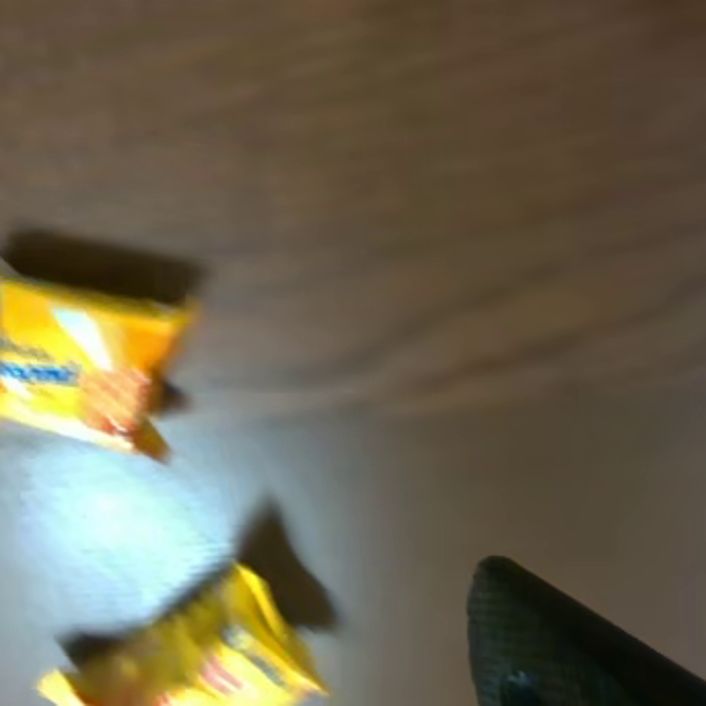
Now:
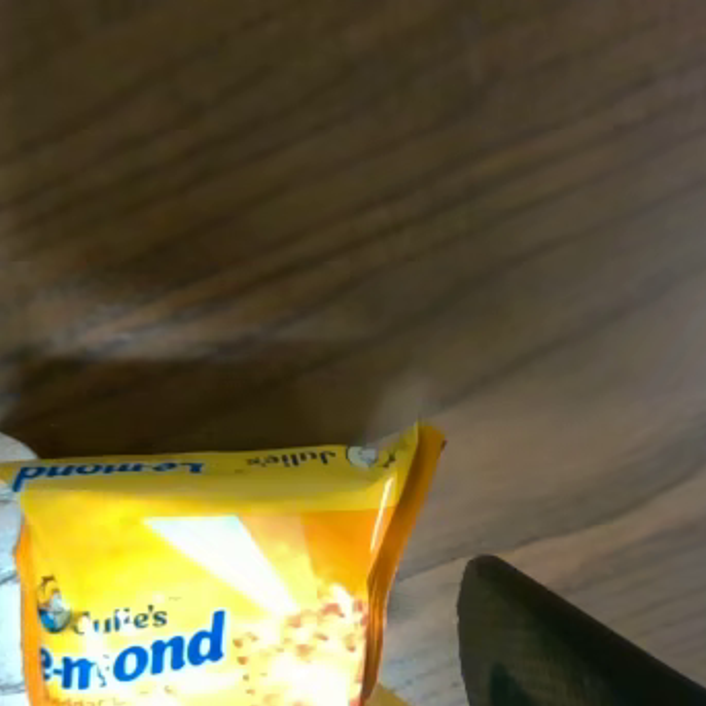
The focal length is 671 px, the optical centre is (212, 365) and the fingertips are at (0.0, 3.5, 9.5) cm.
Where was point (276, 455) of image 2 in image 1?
[125, 299]
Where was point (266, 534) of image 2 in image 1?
[107, 333]
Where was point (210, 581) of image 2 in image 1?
[76, 347]
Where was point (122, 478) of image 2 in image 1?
[49, 291]
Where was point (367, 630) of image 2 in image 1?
[146, 392]
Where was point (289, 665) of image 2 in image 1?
[105, 398]
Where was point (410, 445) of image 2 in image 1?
[188, 311]
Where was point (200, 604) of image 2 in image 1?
[69, 356]
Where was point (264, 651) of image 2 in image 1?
[95, 388]
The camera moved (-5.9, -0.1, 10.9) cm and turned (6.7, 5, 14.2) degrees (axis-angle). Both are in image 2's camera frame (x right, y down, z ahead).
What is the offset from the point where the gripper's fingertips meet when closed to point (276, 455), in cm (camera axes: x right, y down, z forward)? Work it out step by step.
In image 1: (125, 299)
Lens distortion: small
Corrected for the turn = (125, 299) rotated by (-6.7, -5, -14.2) degrees = (61, 407)
Parallax in x = 61 - 276 = -215 px
Pixels from centre = 61 - 212 = -151 px
Depth = (focal length * move right - pixels from centre * move ahead) / parallax = (671 * (-5.9) - (-151) * 10.9) / (-215) = (-3958.9 - (-1645.9)) / (-215) = -2313 / (-215) = 10.8 cm
Right of the camera = (x - centre x) * depth / focal length = (276 - 212) * 10.8 / 671 = 1.0 cm
Down from the camera = (y - centre y) * depth / focal length = (455 - 365) * 10.8 / 671 = 1.4 cm
From the fingertips = (right, down, depth) - fingertips = (1.0, 1.4, 10.8) - (0.0, 3.5, 9.5) = (1.0, -2.1, 1.3) cm
Between the fingers? no
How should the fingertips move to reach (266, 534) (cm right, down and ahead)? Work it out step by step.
In image 1: (107, 333)
Lens distortion: small
Corrected for the turn = (107, 333) rotated by (-6.7, -5, -14.2) degrees = (51, 446)
Parallax in x = 51 - 266 = -215 px
Pixels from centre = 51 - 212 = -161 px
Depth = (focal length * move right - pixels from centre * move ahead) / parallax = (671 * (-5.9) - (-161) * 10.9) / (-215) = (-3958.9 - (-1754.9)) / (-215) = -2204 / (-215) = 10.3 cm
Right of the camera = (x - centre x) * depth / focal length = (266 - 212) * 10.3 / 671 = 0.8 cm
Down from the camera = (y - centre y) * depth / focal length = (534 - 365) * 10.3 / 671 = 2.6 cm
From the fingertips = (right, down, depth) - fingertips = (0.8, 2.6, 10.3) - (0.0, 3.5, 9.5) = (0.8, -0.9, 0.8) cm
Between the fingers? maybe
